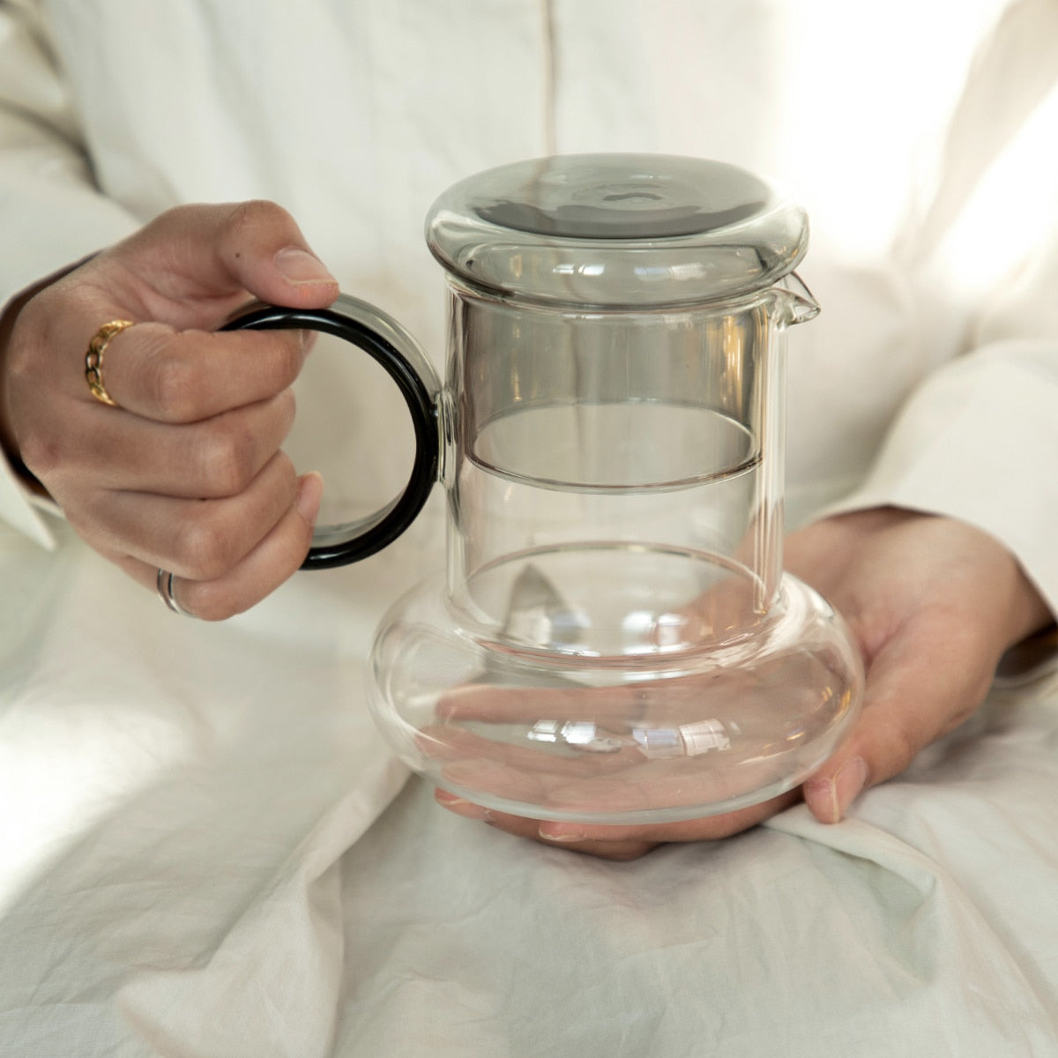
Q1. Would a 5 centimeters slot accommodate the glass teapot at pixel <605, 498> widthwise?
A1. No

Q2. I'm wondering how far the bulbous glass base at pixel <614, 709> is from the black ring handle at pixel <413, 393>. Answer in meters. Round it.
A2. 0.09 meters or so.

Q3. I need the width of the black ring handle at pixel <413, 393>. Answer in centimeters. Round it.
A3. It's about 6 centimeters across.

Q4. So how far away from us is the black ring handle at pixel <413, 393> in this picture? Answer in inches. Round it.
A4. That's 16 inches.

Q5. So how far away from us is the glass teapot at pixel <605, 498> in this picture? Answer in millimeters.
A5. Depth: 438 millimeters.

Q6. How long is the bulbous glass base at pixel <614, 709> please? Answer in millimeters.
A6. Roughly 110 millimeters at its longest.

